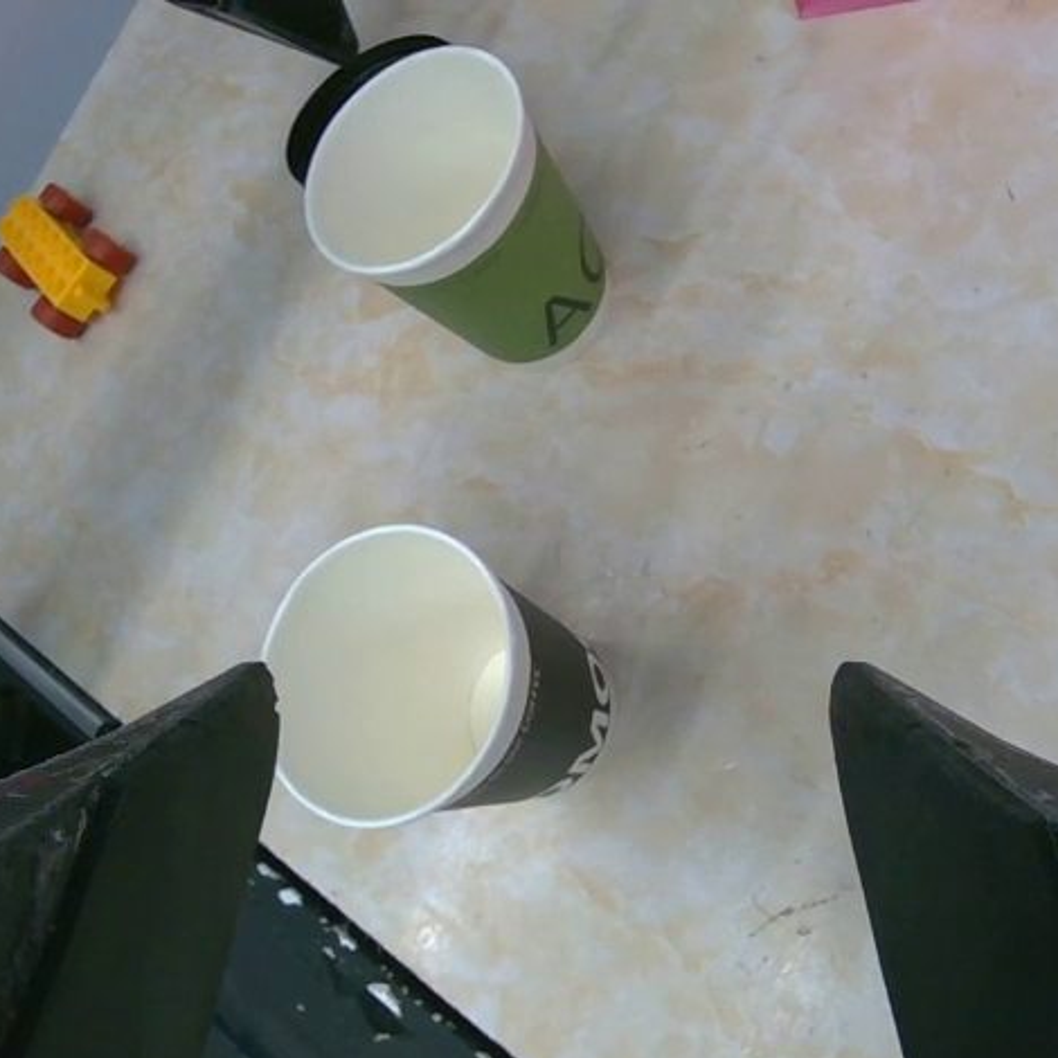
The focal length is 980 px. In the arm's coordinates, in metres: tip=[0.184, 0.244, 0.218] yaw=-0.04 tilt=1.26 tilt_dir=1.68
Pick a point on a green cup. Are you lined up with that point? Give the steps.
Green cup: at (496, 212)
Going straight down, the gripper lands at: (823, 805)
Error right in the picture ~ -0.067 m
Error up in the picture ~ 0.179 m
Picture right, in the arm's axes = (cos(yaw), sin(yaw)) = (cos(-0.04), sin(-0.04)) = (0.999, -0.040)
Picture up, in the arm's axes = (-sin(yaw), cos(yaw)) = (0.040, 0.999)
Move = error right * picture right + error up * picture up = -0.067 * (0.999, -0.040) + 0.179 * (0.040, 0.999) = (-0.060, 0.182) m
Goal = tip + move = (0.184, 0.244) + (-0.060, 0.182) = (0.124, 0.426) m
Distance to move = sqrt((-0.060)**2 + 0.182**2) = 0.192 m
Lined up (within 0.02 m)? 0.192 >= 0.02, so no
